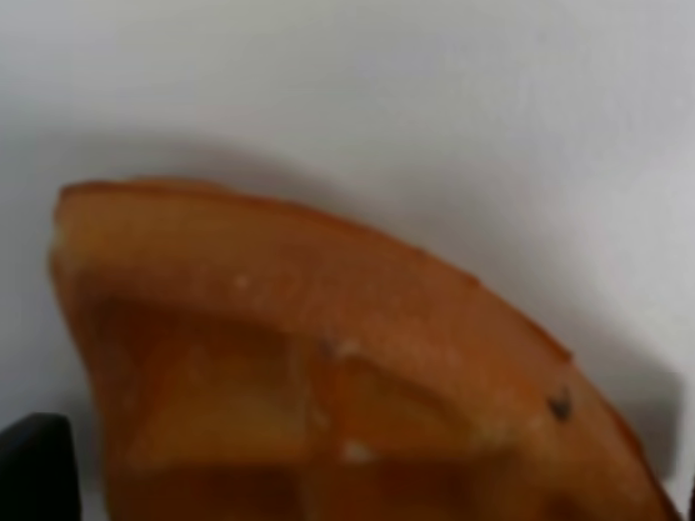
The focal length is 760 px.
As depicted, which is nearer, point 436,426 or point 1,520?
point 436,426

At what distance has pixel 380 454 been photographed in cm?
8.1

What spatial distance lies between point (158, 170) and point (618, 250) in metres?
0.062

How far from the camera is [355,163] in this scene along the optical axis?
99mm

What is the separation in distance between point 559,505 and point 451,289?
2.7 centimetres

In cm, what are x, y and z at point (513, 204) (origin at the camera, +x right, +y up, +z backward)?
(2.2, 0.8, -10.1)

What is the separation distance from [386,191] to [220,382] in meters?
0.034

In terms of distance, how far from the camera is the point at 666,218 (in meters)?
0.102

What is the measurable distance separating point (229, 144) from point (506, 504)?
55 millimetres

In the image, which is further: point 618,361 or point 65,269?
point 618,361

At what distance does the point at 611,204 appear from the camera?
0.102 m

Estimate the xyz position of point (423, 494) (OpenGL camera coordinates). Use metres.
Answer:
(0.008, -0.026, -0.084)

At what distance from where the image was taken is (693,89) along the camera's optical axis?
97 mm

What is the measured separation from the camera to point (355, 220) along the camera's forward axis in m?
0.101

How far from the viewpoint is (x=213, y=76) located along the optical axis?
9.6cm

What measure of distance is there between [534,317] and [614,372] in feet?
0.049

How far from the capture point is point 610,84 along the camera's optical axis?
97mm

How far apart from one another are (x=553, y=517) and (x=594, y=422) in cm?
1.2

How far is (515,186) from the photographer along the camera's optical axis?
10.0 centimetres

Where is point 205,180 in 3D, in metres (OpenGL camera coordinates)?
(-0.018, 0.010, -0.097)

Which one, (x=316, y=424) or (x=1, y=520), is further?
(x=1, y=520)
